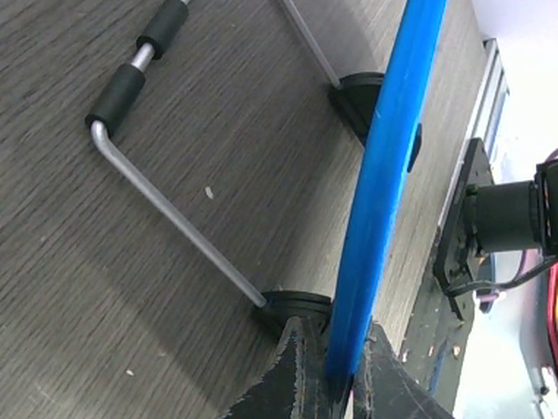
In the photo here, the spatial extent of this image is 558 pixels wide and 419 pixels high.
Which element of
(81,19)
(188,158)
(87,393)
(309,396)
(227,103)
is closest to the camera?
(309,396)

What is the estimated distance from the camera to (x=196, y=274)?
23.7 cm

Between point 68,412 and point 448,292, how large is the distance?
343mm

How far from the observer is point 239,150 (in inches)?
10.64

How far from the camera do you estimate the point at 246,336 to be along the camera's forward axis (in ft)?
0.84

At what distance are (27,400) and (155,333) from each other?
52 millimetres

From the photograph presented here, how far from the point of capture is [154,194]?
223 millimetres

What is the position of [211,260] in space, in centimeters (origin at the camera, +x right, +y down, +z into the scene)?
(-2.8, 2.1, 24.5)

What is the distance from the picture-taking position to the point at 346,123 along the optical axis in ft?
1.18

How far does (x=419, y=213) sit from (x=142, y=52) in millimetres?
277

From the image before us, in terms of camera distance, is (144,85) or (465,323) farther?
(465,323)

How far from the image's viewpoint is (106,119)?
0.682 ft

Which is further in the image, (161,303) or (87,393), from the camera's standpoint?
(161,303)

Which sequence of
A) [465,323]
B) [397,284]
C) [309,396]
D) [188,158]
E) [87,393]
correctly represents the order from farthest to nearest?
1. [465,323]
2. [397,284]
3. [188,158]
4. [87,393]
5. [309,396]

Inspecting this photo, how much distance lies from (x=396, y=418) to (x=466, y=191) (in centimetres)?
46.5

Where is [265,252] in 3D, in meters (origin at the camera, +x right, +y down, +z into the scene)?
(-0.006, 0.021, 0.276)

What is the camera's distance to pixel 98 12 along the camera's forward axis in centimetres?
21.7

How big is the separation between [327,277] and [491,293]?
1.026ft

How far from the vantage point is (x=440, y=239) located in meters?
0.47

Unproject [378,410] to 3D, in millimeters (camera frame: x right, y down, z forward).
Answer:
(15, 30, 83)

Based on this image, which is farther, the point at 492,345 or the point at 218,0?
the point at 492,345

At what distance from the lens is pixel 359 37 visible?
0.39m

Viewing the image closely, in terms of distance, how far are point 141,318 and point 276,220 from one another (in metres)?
0.10
